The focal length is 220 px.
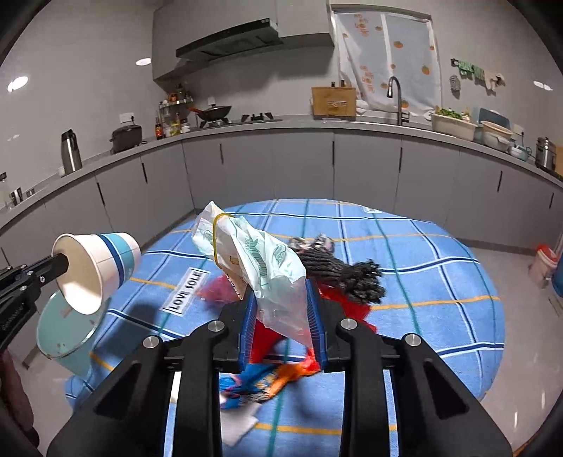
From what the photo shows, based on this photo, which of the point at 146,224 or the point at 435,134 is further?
the point at 146,224

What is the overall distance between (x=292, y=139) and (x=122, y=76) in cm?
179.7

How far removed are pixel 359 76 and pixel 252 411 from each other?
205.2 centimetres

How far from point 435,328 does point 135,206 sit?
1674 millimetres

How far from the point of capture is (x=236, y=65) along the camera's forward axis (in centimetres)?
164.4

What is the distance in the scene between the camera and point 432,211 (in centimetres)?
120.0

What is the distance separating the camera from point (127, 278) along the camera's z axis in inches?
6.73

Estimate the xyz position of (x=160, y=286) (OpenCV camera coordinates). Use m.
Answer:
(-0.182, 0.086, 0.293)

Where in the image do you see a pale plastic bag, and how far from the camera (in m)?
(260, 260), 0.130 m

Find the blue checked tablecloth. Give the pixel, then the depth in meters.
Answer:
(422, 266), 0.290 meters

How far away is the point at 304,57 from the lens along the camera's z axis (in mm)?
1438

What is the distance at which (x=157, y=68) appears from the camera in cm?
150.9

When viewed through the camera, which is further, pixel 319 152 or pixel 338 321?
pixel 319 152

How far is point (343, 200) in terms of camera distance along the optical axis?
141.4 cm

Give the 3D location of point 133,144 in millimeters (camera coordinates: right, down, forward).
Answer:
(-1152, -684, 1348)

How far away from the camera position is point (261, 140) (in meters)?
1.40

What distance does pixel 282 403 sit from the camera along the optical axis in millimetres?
154

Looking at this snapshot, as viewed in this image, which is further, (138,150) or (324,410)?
(138,150)

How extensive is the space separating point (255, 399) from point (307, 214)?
388mm
